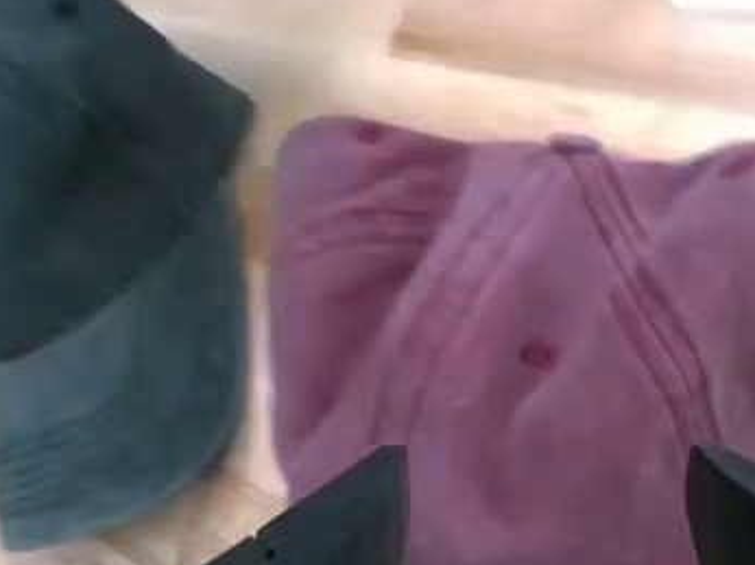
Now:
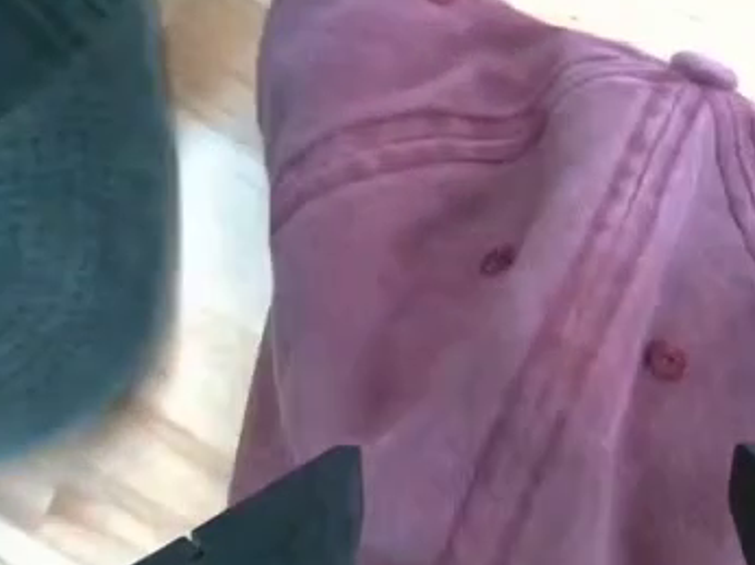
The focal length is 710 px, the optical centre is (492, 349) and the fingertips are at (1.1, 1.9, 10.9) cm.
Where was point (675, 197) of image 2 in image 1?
[528, 231]
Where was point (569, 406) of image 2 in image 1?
[426, 381]
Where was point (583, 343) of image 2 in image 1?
[438, 336]
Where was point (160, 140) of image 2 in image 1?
[235, 283]
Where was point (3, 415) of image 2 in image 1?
[136, 479]
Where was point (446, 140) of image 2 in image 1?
[373, 228]
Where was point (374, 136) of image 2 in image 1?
[320, 231]
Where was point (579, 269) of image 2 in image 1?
[439, 289]
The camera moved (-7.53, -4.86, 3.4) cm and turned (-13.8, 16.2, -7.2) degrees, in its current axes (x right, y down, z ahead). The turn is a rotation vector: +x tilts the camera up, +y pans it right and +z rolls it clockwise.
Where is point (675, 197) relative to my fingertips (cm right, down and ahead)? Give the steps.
In image 1: (528, 231)
Lens distortion: small
Corrected for the turn = (528, 231) rotated by (13.8, -16.2, 7.2) degrees = (347, 31)
Parallax in x = 347 - 675 = -328 px
Pixels from centre = 347 - 492 = -145 px
Depth = (focal length × move right - pixels from centre × move ahead) / parallax = (710 × (-7.53) - (-145) × 3.4) / (-328) = (-5346.3 - (-493)) / (-328) = -4853.3 / (-328) = 14.8 cm
Right of the camera = (x - centre x) × depth / focal length = (675 - 492) × 14.8 / 710 = 3.8 cm
Down from the camera = (y - centre y) × depth / focal length = (197 - 349) × 14.8 / 710 = -3.2 cm
Offset = (right, down, depth) - fingertips = (3.8, -3.2, 14.8) - (1.1, 1.9, 10.9) = (2.7, -5.1, 3.9) cm
Between the fingers? no
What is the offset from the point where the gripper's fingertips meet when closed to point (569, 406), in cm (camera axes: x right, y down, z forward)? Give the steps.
In image 1: (426, 381)
Lens distortion: small
Corrected for the turn = (426, 381) rotated by (13.8, -16.2, 7.2) degrees = (215, 180)
Parallax in x = 215 - 569 = -354 px
Pixels from centre = 215 - 492 = -277 px
Depth = (focal length × move right - pixels from centre × move ahead) / parallax = (710 × (-7.53) - (-277) × 3.4) / (-354) = (-5346.3 - (-941.8)) / (-354) = -4404.5 / (-354) = 12.4 cm
Right of the camera = (x - centre x) × depth / focal length = (569 - 492) × 12.4 / 710 = 1.3 cm
Down from the camera = (y - centre y) × depth / focal length = (406 - 349) × 12.4 / 710 = 1.0 cm
Offset = (right, down, depth) - fingertips = (1.3, 1.0, 12.4) - (1.1, 1.9, 10.9) = (0.2, -0.9, 1.5) cm
Between the fingers? no
